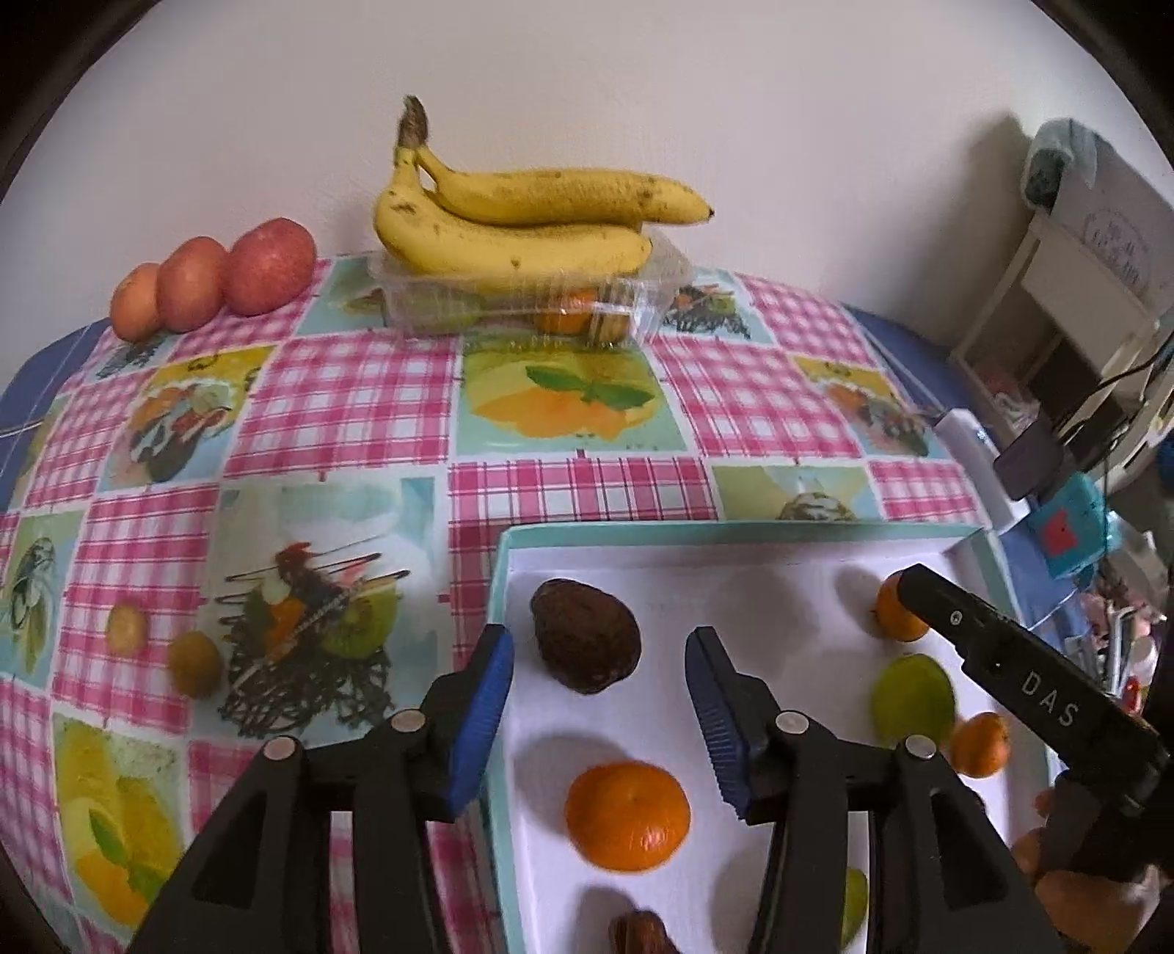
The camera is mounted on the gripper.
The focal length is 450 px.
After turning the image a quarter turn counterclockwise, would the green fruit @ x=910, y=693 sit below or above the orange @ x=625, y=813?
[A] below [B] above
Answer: [B]
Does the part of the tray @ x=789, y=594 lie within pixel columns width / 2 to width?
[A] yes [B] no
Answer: [A]
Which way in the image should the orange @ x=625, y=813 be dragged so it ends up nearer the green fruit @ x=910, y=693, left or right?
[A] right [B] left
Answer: [A]
